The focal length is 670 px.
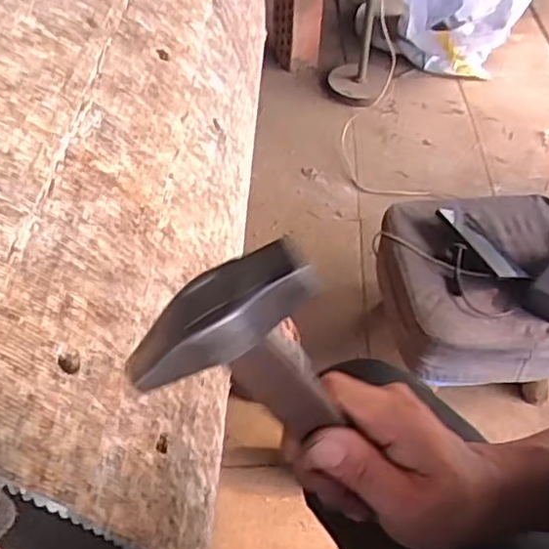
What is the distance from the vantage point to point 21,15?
0.524 meters

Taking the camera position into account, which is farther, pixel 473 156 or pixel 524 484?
pixel 473 156

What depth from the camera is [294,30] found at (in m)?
1.608

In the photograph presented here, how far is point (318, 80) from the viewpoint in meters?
1.666

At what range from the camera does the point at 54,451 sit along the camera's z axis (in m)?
0.354

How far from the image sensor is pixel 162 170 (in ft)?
1.824

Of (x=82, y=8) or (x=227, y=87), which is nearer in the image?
(x=82, y=8)

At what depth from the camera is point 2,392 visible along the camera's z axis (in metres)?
0.347

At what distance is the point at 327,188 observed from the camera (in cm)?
139.6

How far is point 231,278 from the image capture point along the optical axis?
0.255m

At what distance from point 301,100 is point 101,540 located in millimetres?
1358

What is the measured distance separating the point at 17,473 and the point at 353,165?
1.205m

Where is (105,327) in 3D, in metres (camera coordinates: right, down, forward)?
(-0.108, 0.034, 0.424)

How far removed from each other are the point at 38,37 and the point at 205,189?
185mm

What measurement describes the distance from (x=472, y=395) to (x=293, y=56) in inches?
38.56

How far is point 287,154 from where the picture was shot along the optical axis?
1.458 meters

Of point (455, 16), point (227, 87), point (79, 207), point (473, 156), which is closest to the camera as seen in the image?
point (79, 207)

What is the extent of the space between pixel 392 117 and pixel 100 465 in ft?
4.316

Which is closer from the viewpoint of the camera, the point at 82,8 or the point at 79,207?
the point at 79,207

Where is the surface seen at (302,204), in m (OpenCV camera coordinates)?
(0.056, -0.142, 1.369)

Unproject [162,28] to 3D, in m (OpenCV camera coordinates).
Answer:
(-0.108, -0.237, 0.654)

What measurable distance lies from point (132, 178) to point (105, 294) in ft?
0.383

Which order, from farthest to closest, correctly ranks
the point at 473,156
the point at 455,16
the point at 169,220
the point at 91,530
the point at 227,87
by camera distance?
the point at 455,16
the point at 473,156
the point at 227,87
the point at 169,220
the point at 91,530
